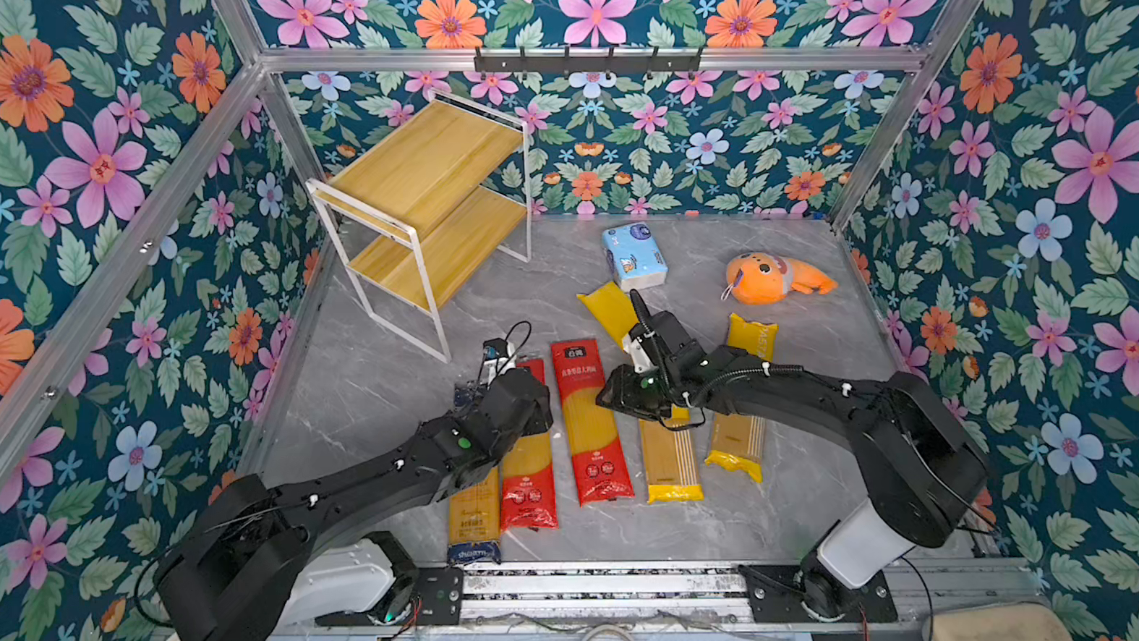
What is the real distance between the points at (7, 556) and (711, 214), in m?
1.245
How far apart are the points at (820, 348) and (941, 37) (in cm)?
57.9
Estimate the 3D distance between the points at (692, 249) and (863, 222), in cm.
39.2
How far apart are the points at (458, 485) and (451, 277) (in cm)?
40.0
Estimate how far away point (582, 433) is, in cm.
89.3
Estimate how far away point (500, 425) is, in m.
0.657
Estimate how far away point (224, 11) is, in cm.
87.2
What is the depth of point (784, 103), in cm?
104.5
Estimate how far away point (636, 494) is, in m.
0.846
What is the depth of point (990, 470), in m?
0.480
